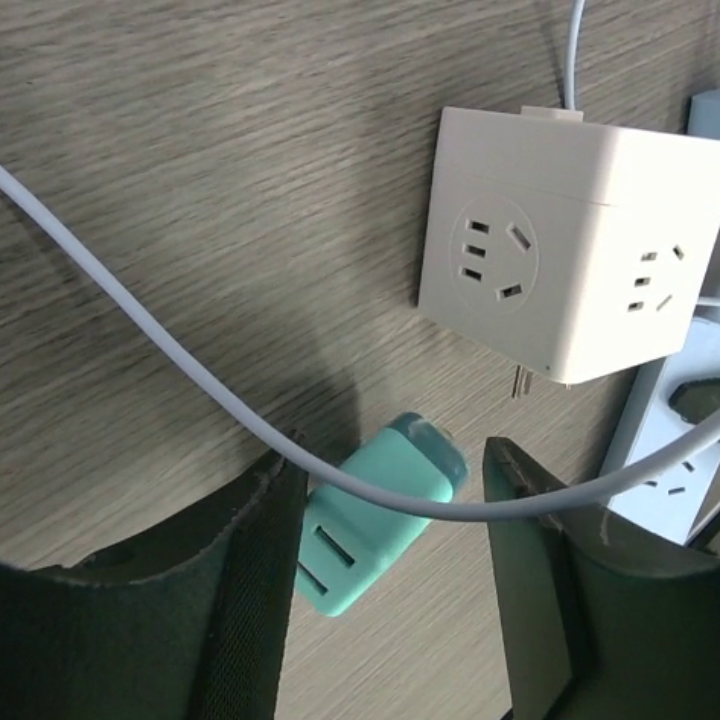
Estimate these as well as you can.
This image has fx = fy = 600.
<question>If a banner gradually covered the image from the bottom up, which of the teal plug located at (353, 539) or the adapter located at (573, 229) would be hidden first?</question>
<answer>the teal plug</answer>
<question>Suppose a robot must pull the adapter located at (573, 229), not push it, so it lines up with the image centre. Which side of the adapter located at (573, 229) should the gripper hold, left or right?</question>
<answer>left</answer>
<question>Seen from the camera, in which direction would pushing the adapter located at (573, 229) sideways never bring it nearer to the teal plug located at (353, 539): right or left?</question>
<answer>right</answer>
